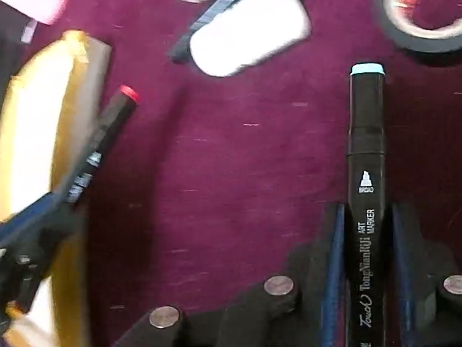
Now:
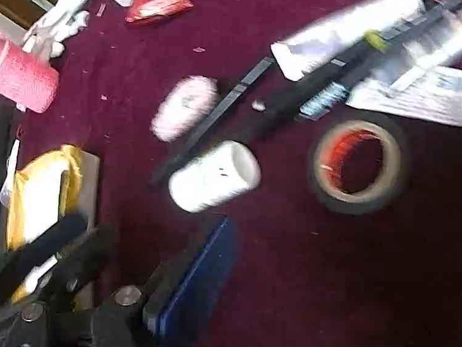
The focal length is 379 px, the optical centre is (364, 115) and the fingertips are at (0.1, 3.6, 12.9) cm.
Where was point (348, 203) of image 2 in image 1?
[430, 39]
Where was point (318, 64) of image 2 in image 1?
out of view
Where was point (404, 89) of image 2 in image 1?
out of view
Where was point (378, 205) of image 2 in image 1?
out of view
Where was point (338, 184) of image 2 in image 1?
[416, 21]
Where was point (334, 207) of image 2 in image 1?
[412, 45]
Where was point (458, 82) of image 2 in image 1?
out of view
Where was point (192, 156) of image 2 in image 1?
[227, 7]
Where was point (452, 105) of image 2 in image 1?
out of view
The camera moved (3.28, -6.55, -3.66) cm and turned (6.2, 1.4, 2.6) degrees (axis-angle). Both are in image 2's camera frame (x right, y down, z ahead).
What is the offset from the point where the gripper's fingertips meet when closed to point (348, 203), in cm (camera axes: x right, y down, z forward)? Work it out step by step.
In image 1: (430, 39)
Lens distortion: small
Corrected for the turn = (430, 39) rotated by (-6.2, -1.4, -2.6) degrees = (417, 78)
Disparity in y = 78 − 203 = -125 px
Pixels from centre = 78 − 115 = -37 px
Depth = (focal length × move down − pixels from centre × move ahead) / disparity = (379 × (-6.55) − (-37) × (-3.66)) / (-125) = (-2482.45 − 135.42) / (-125) = -2617.87 / (-125) = 20.9 cm
Right of the camera = (x − centre x) × depth / focal length = (348 − 364) × 20.9 / 379 = -0.9 cm
Down from the camera = (y − centre y) × depth / focal length = (203 − 115) × 20.9 / 379 = 4.9 cm
From the fingertips = (right, down, depth) − fingertips = (-0.9, 4.9, 20.9) − (0.1, 3.6, 12.9) = (-1.0, 1.3, 8.0) cm
Between the fingers? no
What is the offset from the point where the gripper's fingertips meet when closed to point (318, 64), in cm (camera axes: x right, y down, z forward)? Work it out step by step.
In image 1: out of view, so can't triangulate
Depth ≈ 25.0 cm
Right of the camera = (x − centre x) × depth / focal length = (318 − 364) × 25.0 / 379 = -3.0 cm
Down from the camera = (y − centre y) × depth / focal length = (64 − 115) × 25.0 / 379 = -3.4 cm
From the fingertips = (right, down, depth) − fingertips = (-3.0, -3.4, 25.0) − (0.1, 3.6, 12.9) = (-3.1, -7.0, 12.1) cm
Between the fingers? no
